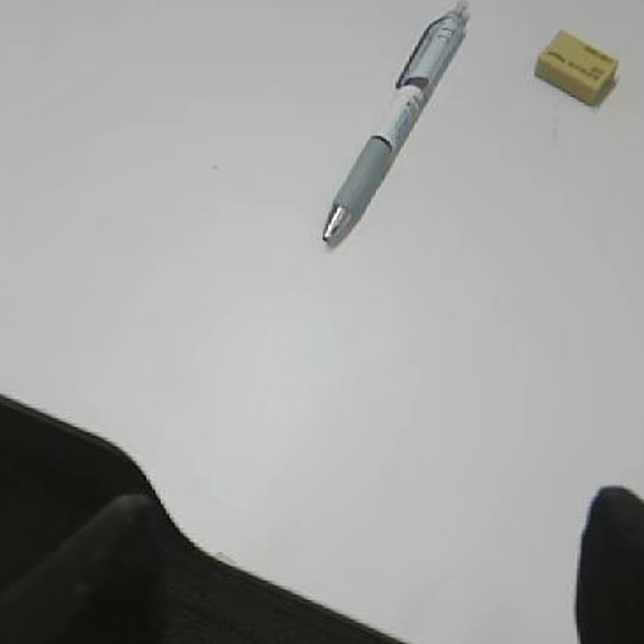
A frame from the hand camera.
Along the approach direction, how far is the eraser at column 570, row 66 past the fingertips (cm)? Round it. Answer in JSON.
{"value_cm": 32}
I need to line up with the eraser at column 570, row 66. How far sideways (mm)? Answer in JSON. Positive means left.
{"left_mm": -95}
